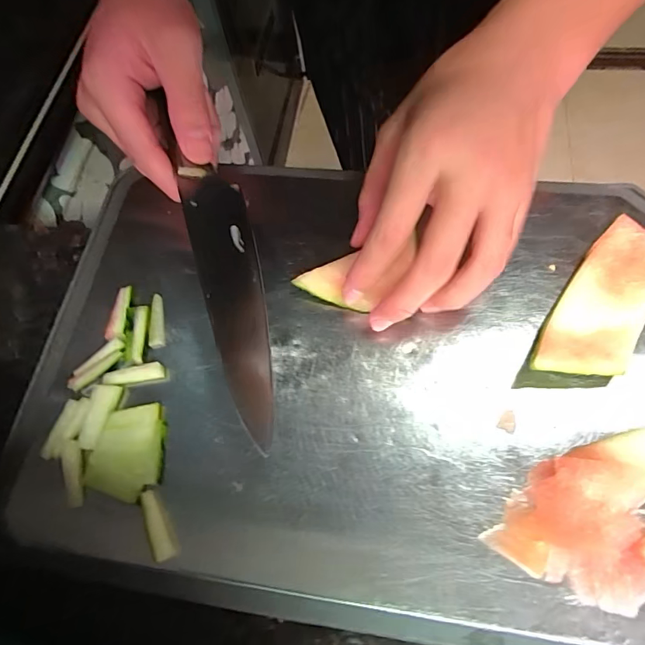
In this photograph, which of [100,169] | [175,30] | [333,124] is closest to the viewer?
[175,30]

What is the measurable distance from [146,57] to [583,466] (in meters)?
0.32

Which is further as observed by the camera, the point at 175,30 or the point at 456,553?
the point at 175,30

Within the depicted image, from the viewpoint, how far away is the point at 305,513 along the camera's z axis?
0.729 ft

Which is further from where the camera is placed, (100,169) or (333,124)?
(333,124)

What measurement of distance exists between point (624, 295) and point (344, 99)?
480 millimetres

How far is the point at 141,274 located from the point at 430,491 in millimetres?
224

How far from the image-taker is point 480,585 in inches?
7.79

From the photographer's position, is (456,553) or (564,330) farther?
(564,330)

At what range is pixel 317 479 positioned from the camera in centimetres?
22.8

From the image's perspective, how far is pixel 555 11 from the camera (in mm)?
222

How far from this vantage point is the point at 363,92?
573mm

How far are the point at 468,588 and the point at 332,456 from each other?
0.09 meters

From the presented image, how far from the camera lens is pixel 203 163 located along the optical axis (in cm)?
27.0

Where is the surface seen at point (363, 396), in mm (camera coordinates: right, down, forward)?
(24, 43, 243)

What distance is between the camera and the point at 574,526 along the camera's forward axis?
0.631 ft

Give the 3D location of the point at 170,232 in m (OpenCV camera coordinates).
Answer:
(-0.103, -0.061, 0.307)

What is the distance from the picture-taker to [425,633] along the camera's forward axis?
19.3 centimetres

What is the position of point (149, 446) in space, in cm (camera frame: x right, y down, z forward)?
(-9.5, 6.9, 24.3)

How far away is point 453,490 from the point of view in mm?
216

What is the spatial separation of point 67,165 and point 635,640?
23.93 inches

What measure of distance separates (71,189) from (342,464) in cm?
44.9

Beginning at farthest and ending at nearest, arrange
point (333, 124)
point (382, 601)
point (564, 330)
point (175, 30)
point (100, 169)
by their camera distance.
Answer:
point (333, 124), point (100, 169), point (175, 30), point (564, 330), point (382, 601)
